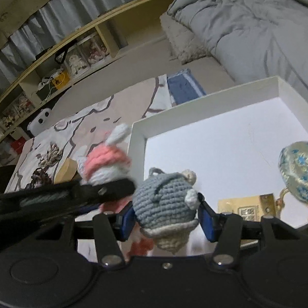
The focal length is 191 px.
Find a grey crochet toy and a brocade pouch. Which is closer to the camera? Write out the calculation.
Grey crochet toy: pixel (165, 203), depth ≈ 11.2 cm
Brocade pouch: pixel (307, 172), depth ≈ 19.6 cm
Compare the depths: 11.2 < 19.6
Answer: grey crochet toy
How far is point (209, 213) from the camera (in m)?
0.10
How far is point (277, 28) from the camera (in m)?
0.32
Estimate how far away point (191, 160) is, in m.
0.33
